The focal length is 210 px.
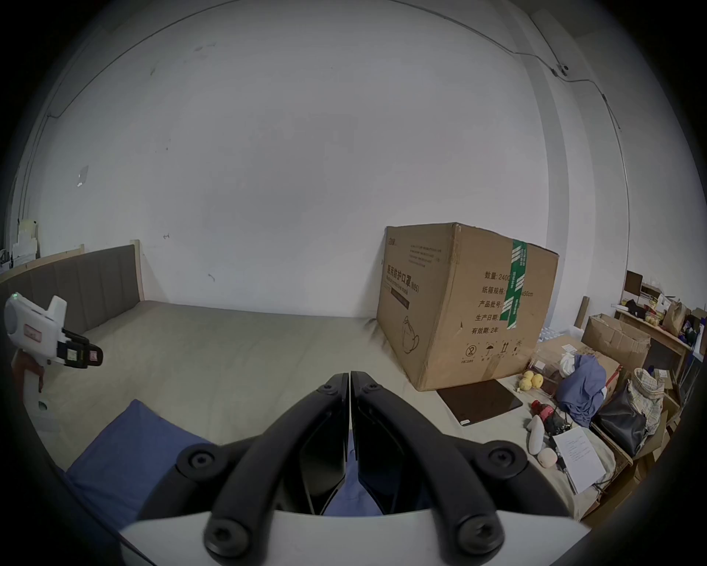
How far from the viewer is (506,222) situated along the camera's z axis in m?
1.135

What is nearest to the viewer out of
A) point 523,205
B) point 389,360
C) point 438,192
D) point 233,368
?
point 233,368

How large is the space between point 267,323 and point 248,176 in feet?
2.414

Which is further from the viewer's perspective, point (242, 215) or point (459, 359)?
point (242, 215)

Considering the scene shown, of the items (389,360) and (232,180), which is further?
(232,180)

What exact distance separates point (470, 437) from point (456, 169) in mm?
1267

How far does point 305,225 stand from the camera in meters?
0.986

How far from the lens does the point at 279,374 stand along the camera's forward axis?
57.4 cm

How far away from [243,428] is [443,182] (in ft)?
4.424

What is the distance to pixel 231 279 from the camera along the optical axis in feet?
3.244

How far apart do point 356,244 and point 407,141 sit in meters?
0.644

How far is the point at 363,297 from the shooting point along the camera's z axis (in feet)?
3.669

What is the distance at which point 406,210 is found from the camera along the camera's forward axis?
3.403 feet

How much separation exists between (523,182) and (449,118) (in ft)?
2.394

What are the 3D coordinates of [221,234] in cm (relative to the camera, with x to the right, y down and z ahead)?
(-68.2, -25.4, 92.7)

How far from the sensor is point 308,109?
83.4 cm

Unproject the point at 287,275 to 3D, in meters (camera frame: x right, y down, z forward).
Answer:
(-0.339, -0.040, 1.030)

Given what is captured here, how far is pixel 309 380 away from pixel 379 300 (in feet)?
2.151

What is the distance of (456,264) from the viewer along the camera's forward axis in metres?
0.483

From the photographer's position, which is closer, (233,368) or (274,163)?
(233,368)

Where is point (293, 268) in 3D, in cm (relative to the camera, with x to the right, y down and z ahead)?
(-30.3, -7.9, 102.7)

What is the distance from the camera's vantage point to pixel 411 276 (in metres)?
0.718

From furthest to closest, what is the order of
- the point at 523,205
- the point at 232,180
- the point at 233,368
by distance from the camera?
the point at 523,205 > the point at 232,180 > the point at 233,368
